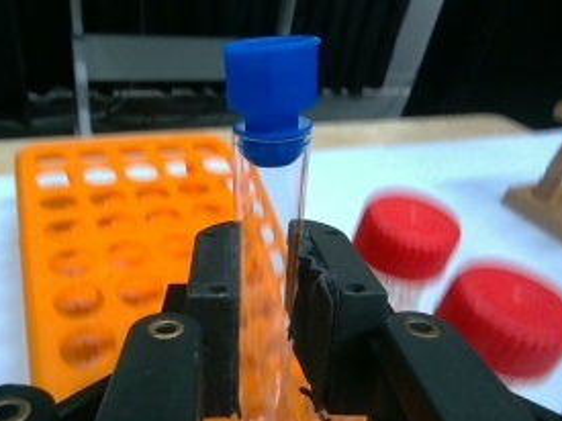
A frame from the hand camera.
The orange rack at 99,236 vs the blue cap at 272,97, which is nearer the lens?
the blue cap

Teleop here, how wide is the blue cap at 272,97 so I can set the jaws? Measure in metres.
roughly 0.013 m

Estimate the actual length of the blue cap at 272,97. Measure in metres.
roughly 0.018 m

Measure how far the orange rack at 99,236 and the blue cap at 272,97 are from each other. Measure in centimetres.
roughly 14.5 cm

